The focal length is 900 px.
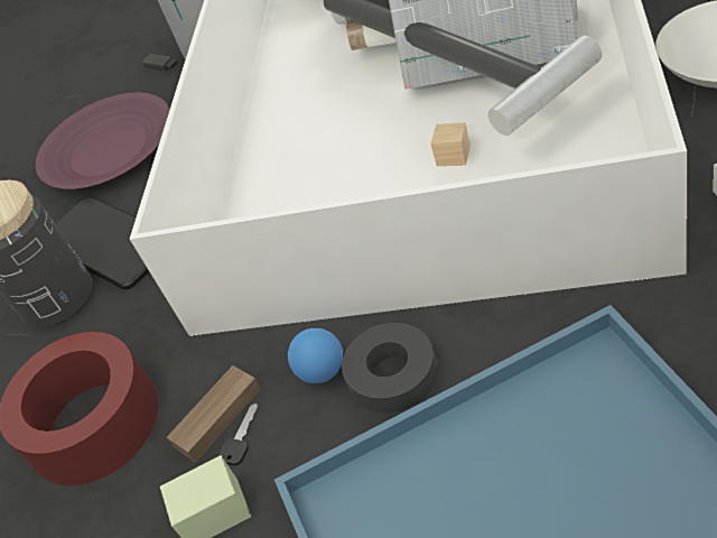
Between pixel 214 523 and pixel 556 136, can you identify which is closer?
pixel 214 523

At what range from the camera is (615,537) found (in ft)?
1.811

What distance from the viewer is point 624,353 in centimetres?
63.9

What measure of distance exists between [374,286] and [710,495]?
0.915ft

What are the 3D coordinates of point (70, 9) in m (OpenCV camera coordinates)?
(-0.412, -0.371, 1.264)

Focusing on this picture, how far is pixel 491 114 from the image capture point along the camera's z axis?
75.3 centimetres

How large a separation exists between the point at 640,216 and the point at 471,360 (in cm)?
15.7

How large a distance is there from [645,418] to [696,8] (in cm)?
43.4

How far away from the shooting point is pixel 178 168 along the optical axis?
776 mm

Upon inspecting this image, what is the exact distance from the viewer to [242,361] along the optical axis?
2.387 ft

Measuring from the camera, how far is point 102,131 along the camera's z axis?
1.012 metres

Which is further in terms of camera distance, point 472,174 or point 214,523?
point 472,174

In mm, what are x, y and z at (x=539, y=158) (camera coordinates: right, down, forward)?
(159, -97, 797)

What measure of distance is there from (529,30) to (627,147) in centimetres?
15.6

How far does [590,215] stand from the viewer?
2.093 feet

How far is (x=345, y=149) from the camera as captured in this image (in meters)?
0.876

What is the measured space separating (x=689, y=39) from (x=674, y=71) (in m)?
0.073

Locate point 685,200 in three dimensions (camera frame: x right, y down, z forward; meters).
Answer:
(0.222, -0.047, 0.623)

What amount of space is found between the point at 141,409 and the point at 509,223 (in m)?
0.312

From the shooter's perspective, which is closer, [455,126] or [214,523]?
[214,523]

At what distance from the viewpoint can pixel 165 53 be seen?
1.105 m
